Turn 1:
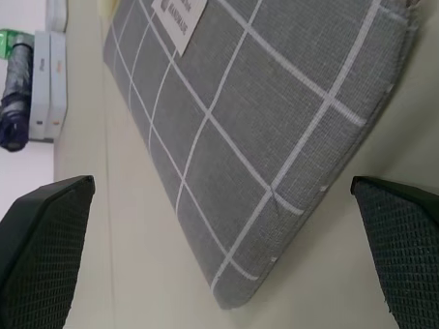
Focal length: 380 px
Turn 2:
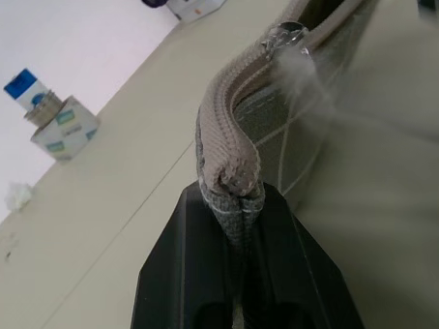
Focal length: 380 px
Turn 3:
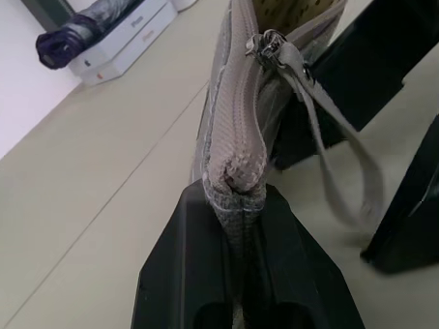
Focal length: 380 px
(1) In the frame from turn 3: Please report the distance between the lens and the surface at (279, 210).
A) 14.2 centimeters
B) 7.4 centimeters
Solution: B
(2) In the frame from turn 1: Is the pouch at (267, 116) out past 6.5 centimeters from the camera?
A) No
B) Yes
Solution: B
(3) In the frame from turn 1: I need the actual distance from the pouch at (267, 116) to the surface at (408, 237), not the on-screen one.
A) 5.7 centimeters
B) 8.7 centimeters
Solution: A
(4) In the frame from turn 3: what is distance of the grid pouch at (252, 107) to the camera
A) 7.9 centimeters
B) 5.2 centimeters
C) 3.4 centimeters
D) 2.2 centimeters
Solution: A
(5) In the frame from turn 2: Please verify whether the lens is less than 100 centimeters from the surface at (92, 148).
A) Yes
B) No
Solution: A
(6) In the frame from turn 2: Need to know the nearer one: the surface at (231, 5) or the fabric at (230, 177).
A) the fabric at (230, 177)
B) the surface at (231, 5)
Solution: A
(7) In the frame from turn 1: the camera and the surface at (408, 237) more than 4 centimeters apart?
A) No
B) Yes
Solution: B
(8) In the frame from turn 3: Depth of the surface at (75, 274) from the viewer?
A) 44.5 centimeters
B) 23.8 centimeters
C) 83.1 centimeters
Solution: B
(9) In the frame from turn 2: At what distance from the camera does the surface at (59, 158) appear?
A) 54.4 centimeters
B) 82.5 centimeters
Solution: A
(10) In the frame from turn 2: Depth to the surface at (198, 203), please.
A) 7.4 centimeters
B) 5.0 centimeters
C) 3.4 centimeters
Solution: A
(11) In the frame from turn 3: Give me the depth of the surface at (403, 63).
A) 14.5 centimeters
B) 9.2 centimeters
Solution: A
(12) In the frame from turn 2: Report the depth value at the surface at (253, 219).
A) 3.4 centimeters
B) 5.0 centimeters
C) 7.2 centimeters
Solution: C
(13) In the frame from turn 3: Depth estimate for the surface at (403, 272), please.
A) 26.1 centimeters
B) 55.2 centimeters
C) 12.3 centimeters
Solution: C
